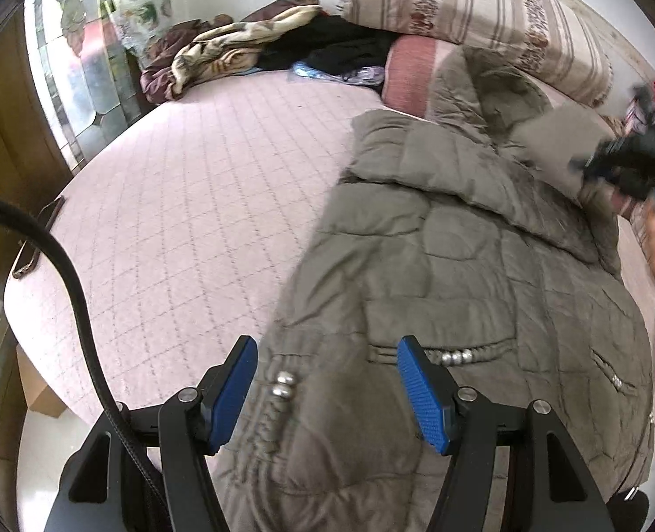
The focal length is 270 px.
How far does the spot at (223, 95) lie from the point of view of this shot? No need to be exact.
=> 20 inches
When you look at this picture and think about how far things are from the camera, which would you say is nearer, the spot at (105, 285) or the spot at (315, 317)?
=> the spot at (315, 317)
Distance of the spot at (251, 234) from the lens? No need to be exact.
=> 11 inches
State how much farther from the camera the spot at (340, 246) is than the spot at (318, 380). No need to be exact.
=> 3 inches
Need depth of the spot at (501, 334) from the camera. No need to be exact.
=> 7 inches
Determine the distance from the spot at (340, 246) to the spot at (251, 234). No need to be exact.
=> 4 inches
